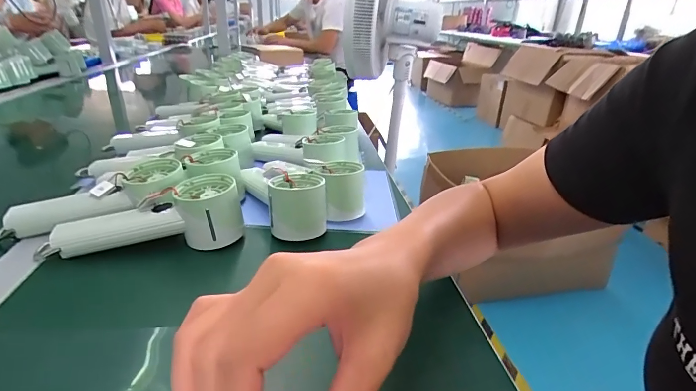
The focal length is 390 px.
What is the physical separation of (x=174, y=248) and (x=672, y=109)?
42.0 centimetres

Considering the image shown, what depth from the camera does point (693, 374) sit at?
20.6 cm

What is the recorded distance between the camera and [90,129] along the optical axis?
1306 mm

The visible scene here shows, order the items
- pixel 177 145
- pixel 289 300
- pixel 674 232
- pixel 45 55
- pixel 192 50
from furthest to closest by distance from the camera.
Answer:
1. pixel 192 50
2. pixel 45 55
3. pixel 177 145
4. pixel 674 232
5. pixel 289 300

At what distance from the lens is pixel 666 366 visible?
0.768 ft

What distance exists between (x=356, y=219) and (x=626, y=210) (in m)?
0.276

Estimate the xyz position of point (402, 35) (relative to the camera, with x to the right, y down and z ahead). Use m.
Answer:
(0.152, -0.443, 1.089)

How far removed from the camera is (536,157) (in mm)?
354

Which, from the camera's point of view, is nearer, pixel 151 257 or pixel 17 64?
pixel 151 257

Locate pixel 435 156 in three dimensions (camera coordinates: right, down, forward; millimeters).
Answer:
(370, -165, 1671)

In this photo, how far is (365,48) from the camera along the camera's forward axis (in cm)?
106.1

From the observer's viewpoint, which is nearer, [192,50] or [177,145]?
[177,145]

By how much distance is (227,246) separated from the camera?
0.415 meters

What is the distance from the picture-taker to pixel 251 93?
83.4 cm

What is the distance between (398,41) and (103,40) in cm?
119.5

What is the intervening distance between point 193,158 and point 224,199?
136 millimetres

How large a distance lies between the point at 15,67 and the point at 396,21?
101.7 cm

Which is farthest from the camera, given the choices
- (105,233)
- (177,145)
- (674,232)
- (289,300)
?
(177,145)

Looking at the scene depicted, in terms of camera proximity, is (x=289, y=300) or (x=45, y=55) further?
(x=45, y=55)

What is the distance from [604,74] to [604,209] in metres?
2.136

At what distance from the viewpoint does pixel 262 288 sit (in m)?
0.167

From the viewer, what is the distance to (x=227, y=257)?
424 millimetres

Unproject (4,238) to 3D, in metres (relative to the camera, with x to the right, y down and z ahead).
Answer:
(-0.354, 0.045, 0.406)
